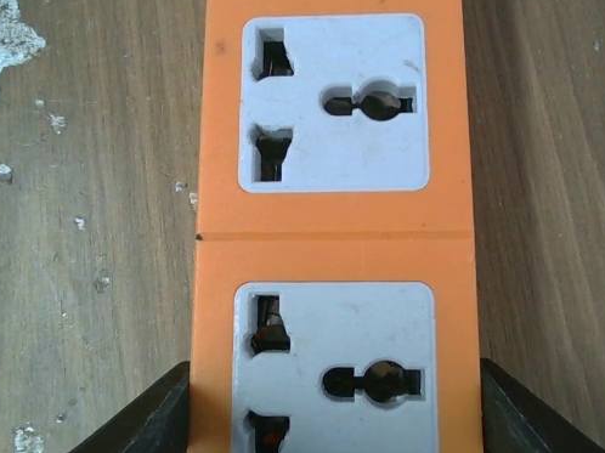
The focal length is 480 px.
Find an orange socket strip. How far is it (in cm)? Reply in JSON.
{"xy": [412, 235], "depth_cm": 8.3}
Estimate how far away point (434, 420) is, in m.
0.08
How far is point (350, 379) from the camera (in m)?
0.08
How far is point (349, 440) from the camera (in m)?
0.08
